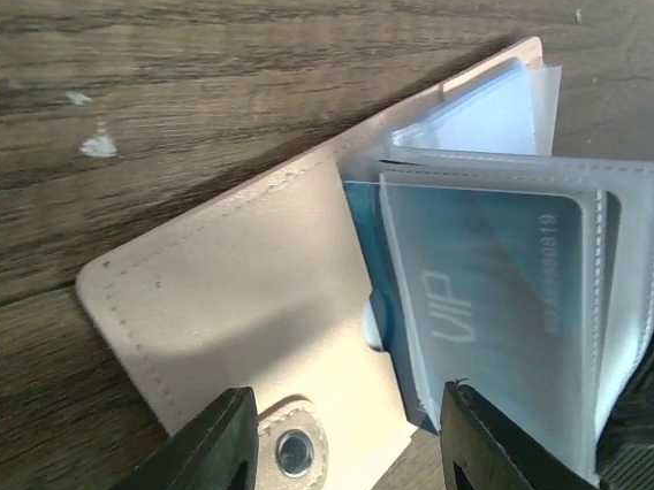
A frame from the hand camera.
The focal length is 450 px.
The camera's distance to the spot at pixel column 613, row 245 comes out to 7.5 cm.
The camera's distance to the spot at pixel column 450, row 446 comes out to 9.0 cm.
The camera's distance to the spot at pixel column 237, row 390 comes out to 8.9 cm.
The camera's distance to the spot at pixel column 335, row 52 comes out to 10.4 cm.
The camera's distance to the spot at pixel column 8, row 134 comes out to 6.8 cm.
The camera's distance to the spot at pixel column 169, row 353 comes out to 9.0 cm.
